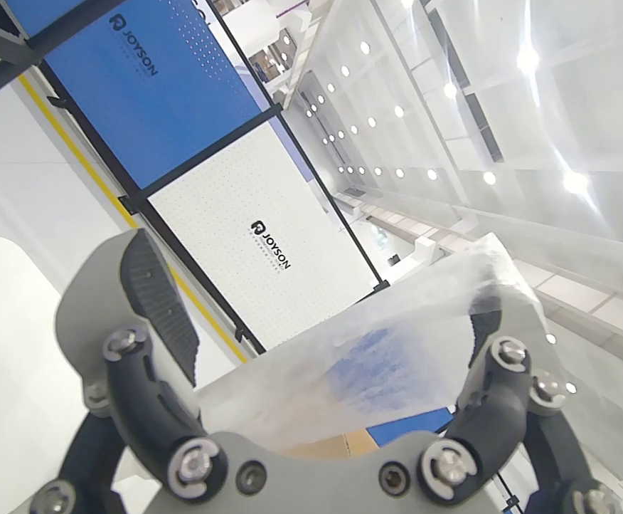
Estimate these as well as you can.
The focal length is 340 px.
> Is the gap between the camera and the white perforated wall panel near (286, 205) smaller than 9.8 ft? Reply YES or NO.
YES
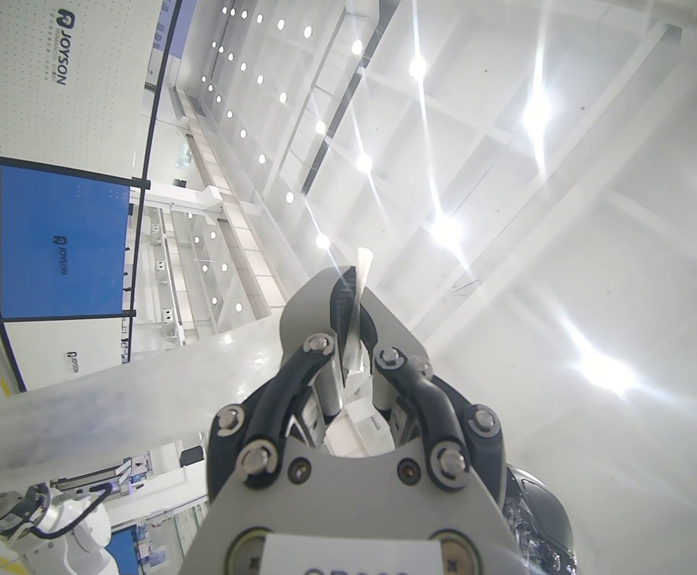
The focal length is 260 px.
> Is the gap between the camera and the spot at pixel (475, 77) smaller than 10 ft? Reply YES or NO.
NO
